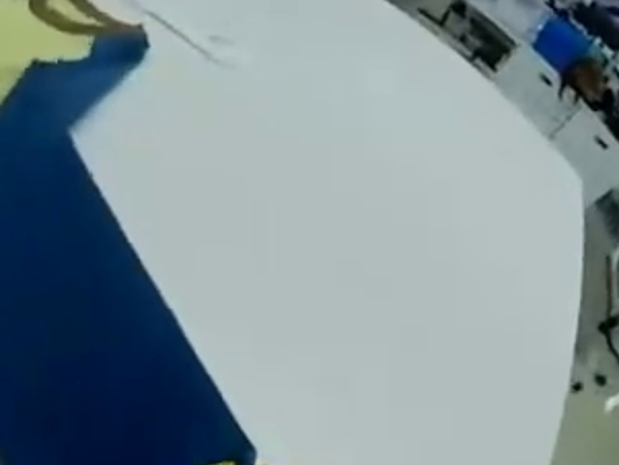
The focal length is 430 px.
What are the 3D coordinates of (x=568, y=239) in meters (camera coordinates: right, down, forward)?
(0.376, 0.001, 0.551)

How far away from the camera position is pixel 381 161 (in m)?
0.402

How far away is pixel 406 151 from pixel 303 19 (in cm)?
25.3

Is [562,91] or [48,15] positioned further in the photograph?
[562,91]

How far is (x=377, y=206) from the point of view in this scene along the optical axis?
0.356 metres

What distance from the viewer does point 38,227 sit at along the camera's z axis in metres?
0.186

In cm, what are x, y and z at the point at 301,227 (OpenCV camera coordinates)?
(-0.6, -0.4, 29.9)

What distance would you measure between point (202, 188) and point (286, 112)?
13.7 cm

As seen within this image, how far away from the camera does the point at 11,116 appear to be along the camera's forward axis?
0.734 feet

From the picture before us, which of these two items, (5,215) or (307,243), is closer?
(5,215)

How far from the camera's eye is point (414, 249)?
346 mm

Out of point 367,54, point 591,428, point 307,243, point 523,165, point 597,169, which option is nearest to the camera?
point 307,243

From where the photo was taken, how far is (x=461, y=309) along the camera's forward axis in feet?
1.093

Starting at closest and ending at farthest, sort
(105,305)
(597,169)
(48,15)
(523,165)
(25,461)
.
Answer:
1. (25,461)
2. (105,305)
3. (48,15)
4. (523,165)
5. (597,169)

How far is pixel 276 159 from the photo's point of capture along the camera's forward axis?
332mm

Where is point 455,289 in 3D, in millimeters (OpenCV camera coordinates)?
(121, 44, 344)

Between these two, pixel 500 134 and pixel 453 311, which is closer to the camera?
pixel 453 311

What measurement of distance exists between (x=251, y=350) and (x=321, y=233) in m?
0.108

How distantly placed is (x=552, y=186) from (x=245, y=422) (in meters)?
0.644

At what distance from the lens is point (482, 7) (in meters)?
1.869

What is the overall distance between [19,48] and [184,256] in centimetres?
23.6

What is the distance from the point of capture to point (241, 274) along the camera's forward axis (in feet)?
0.828

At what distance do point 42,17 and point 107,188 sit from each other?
0.732 feet
